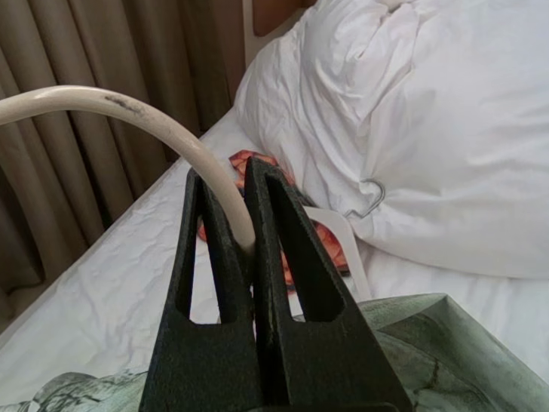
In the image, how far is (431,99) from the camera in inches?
35.71

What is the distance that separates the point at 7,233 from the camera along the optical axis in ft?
5.43

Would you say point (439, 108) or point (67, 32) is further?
point (67, 32)

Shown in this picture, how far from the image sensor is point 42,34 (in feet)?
4.53

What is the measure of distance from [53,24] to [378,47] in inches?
38.52

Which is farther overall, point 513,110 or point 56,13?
point 56,13

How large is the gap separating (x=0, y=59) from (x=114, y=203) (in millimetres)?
680

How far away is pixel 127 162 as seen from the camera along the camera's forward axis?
1826mm

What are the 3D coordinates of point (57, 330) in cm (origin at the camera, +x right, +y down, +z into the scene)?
(-43.4, 25.1, 92.7)

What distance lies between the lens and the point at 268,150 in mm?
1239

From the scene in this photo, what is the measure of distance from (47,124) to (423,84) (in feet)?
3.66

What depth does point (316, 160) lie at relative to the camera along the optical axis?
1.08 meters

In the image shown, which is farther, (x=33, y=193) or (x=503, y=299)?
(x=33, y=193)

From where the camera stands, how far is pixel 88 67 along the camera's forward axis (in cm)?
152.8

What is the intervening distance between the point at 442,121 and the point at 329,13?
1.109 feet

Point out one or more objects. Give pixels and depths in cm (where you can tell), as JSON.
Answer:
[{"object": "hanger", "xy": [78, 103]}, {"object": "orange-red garment", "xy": [333, 251]}, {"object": "pillows", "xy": [470, 106], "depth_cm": 88.6}]

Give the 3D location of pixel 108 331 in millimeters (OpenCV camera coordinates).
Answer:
(-329, 248, 929)

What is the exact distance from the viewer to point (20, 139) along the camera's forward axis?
1390 mm
